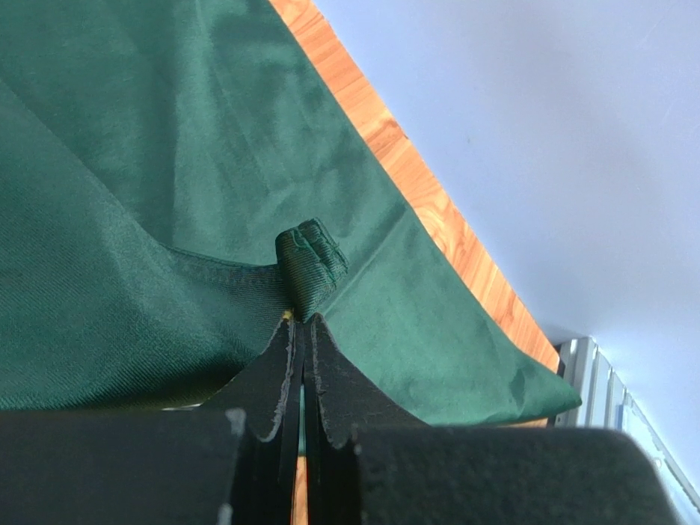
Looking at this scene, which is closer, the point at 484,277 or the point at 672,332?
the point at 484,277

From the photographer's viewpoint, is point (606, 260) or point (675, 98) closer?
point (675, 98)

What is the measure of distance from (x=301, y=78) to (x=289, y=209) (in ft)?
0.333

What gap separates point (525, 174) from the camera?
445mm

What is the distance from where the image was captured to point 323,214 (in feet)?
0.941

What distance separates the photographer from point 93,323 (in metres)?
0.139

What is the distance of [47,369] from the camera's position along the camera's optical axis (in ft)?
0.431

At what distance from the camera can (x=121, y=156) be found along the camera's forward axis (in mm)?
206

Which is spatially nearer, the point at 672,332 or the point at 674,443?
the point at 672,332

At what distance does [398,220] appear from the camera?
33.9 cm

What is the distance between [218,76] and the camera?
0.865 feet

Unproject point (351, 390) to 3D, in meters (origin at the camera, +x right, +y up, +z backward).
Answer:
(0.000, -0.023, -0.088)

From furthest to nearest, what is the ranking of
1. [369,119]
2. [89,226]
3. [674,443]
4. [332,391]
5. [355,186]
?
[674,443]
[369,119]
[355,186]
[89,226]
[332,391]

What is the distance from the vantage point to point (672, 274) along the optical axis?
445 mm

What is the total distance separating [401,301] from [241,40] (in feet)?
0.617

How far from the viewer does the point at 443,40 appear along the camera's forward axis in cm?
40.6

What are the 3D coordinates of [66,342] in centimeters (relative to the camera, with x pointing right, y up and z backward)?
(-8.4, -2.4, -13.5)

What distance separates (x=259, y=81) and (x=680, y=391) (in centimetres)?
49.8

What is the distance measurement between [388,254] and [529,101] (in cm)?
19.8

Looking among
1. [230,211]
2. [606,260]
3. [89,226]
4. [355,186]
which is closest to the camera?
[89,226]

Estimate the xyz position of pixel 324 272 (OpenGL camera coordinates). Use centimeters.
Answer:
(-0.8, -0.3, -13.9)

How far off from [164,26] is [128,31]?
0.023 m

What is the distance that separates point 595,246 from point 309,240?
0.394m
